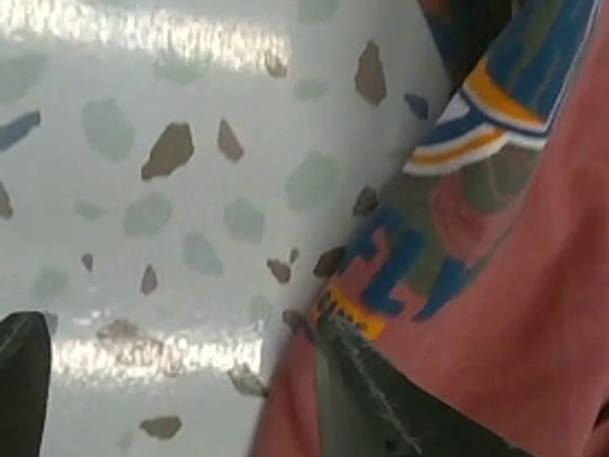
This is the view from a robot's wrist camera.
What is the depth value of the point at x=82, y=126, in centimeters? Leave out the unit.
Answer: 23.9
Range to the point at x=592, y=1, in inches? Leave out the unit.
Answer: 8.9
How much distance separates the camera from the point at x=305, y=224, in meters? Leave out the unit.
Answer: 0.280
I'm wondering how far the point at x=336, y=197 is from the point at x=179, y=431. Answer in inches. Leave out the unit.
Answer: 3.5
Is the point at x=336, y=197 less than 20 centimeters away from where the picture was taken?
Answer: Nope.
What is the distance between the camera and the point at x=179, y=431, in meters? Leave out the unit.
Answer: 0.268
